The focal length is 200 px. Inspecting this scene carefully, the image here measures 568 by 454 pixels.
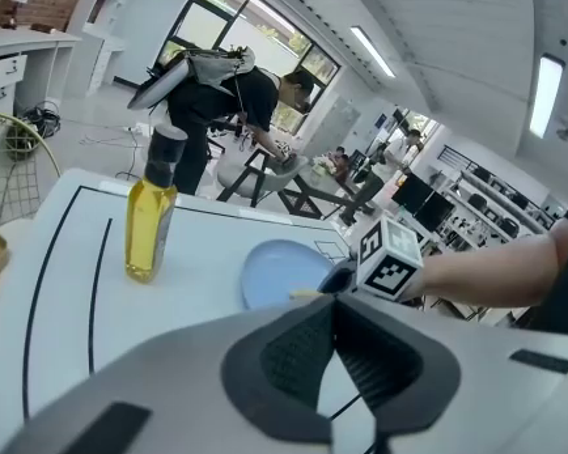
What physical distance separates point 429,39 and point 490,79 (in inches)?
37.33

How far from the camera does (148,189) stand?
19.2 cm

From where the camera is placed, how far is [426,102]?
2665mm

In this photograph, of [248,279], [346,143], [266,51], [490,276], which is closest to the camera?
[490,276]

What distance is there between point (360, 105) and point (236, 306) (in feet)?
16.95

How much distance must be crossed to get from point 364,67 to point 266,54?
2.28 meters

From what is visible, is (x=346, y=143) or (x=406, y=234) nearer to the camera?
(x=406, y=234)

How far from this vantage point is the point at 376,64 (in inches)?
119.57

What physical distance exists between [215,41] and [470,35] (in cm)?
402.0

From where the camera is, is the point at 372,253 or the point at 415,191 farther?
the point at 415,191

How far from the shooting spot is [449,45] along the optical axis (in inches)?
48.00

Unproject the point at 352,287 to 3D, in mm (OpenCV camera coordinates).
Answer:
(102, 95, 289)

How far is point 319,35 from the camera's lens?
295.1cm

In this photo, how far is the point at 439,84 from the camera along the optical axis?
6.885 feet

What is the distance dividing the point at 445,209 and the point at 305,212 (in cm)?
188.1

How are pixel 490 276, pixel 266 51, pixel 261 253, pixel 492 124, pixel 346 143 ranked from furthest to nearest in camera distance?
pixel 346 143
pixel 266 51
pixel 492 124
pixel 261 253
pixel 490 276

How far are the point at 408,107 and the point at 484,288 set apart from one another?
4.67m

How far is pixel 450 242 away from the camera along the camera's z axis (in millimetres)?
2487

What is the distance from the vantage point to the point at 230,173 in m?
1.35

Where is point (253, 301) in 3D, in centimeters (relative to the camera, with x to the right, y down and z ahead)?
(-5.2, 12.0, 32.2)

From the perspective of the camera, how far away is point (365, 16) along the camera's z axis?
1.77 meters

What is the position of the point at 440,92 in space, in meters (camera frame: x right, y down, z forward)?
(2.643, -2.354, 2.261)

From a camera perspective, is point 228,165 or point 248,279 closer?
point 248,279
